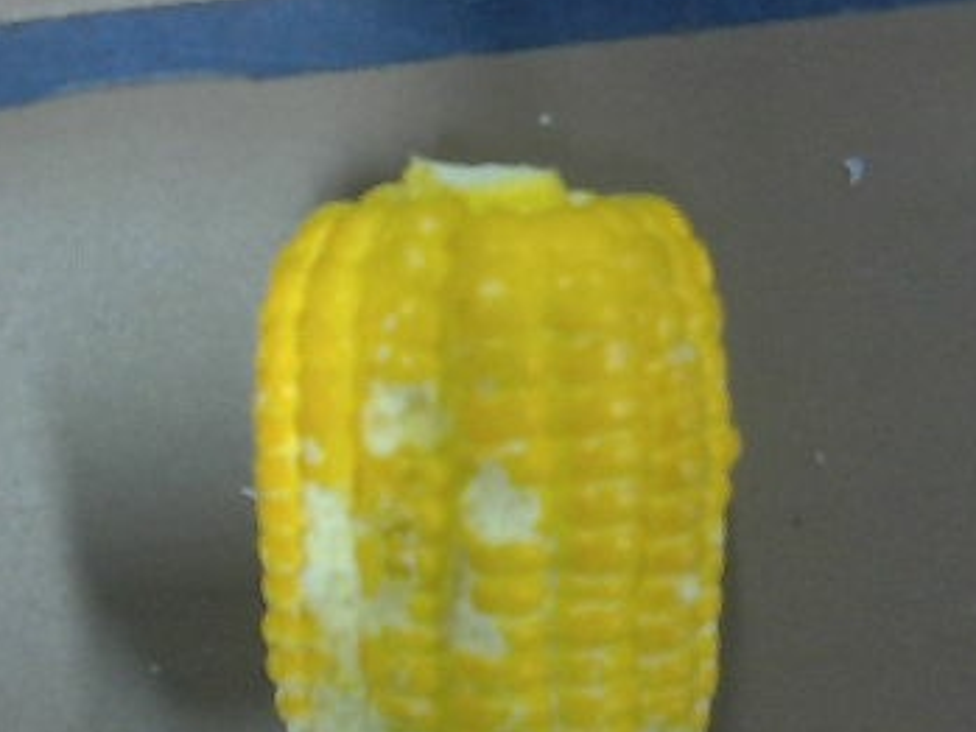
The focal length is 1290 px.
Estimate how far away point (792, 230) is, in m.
0.163
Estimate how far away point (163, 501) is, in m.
0.166
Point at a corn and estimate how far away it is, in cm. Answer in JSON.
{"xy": [496, 440], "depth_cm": 12.1}
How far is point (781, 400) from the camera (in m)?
0.167
